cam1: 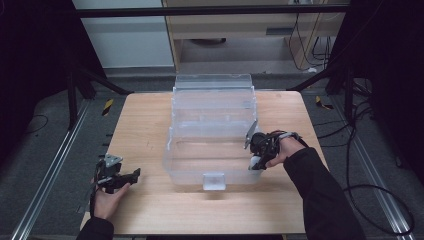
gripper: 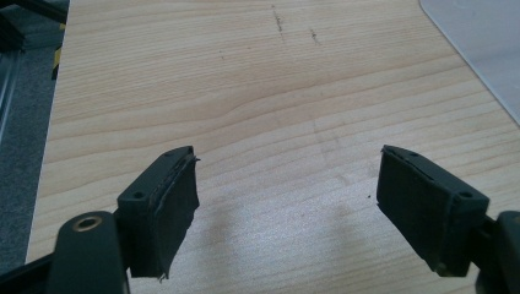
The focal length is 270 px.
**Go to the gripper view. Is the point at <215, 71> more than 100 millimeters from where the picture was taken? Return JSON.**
{"estimate": true}

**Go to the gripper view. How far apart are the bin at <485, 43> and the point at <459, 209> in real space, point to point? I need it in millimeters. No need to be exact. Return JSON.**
{"estimate_mm": 164}

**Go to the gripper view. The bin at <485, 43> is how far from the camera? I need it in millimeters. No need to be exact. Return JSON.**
{"estimate_mm": 168}

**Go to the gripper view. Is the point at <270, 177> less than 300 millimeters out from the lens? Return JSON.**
{"estimate": true}

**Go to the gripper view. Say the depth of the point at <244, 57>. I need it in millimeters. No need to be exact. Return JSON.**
{"estimate_mm": 168}

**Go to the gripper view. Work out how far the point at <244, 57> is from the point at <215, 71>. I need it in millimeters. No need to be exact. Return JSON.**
{"estimate_mm": 21}

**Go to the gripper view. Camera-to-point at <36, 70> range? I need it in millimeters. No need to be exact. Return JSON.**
{"estimate_mm": 969}

